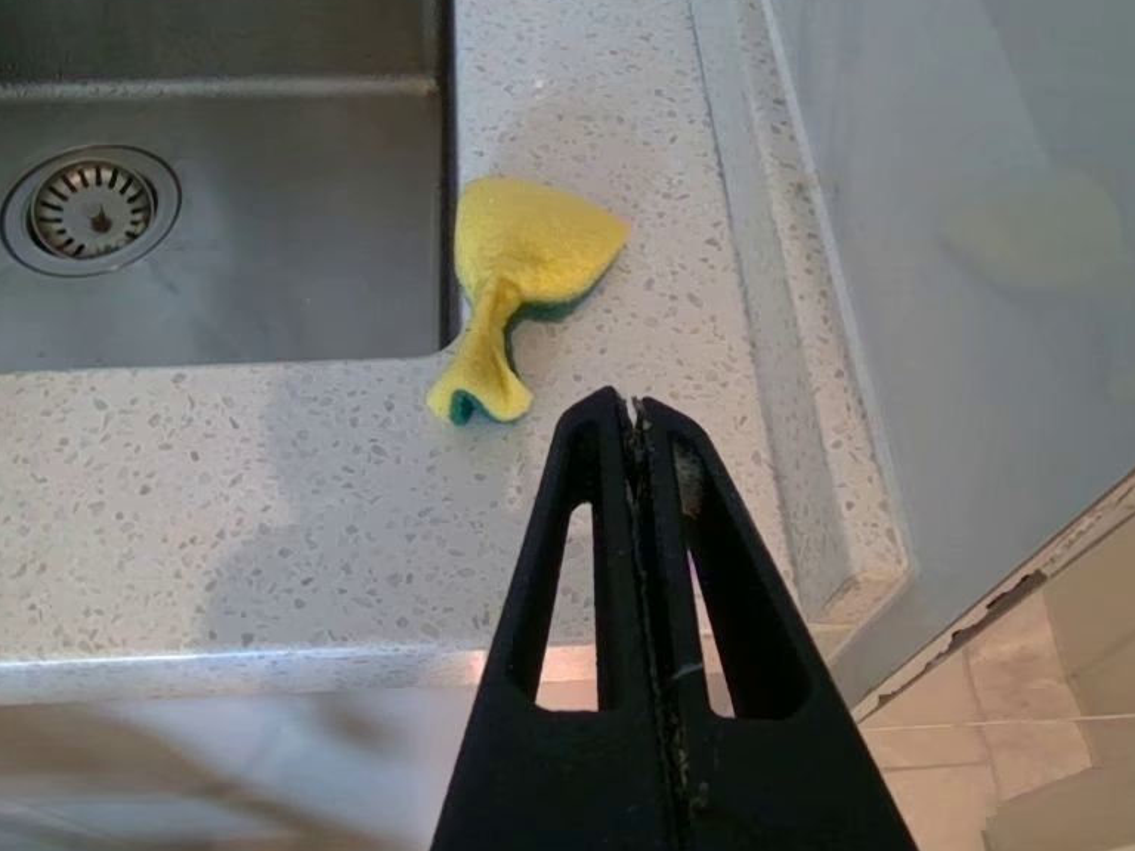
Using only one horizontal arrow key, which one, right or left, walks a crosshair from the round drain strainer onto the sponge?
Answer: Right
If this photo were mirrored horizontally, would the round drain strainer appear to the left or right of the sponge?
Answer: Right
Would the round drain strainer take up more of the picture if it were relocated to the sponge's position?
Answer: Yes
